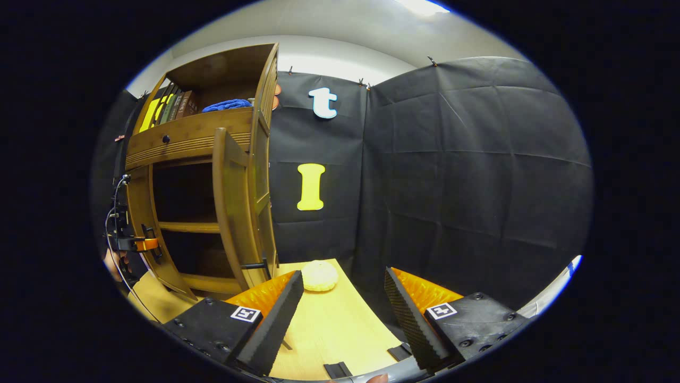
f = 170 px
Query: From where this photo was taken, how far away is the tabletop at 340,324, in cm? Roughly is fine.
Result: Roughly 44 cm from the viewpoint.
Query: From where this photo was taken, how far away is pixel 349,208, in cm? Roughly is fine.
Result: Roughly 122 cm from the viewpoint.
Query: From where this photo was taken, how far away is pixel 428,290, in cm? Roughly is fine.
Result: Roughly 9 cm from the viewpoint.
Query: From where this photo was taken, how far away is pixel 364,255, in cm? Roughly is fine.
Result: Roughly 122 cm from the viewpoint.
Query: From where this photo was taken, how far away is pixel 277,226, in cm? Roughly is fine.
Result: Roughly 100 cm from the viewpoint.
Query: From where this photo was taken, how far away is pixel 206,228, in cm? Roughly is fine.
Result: Roughly 38 cm from the viewpoint.
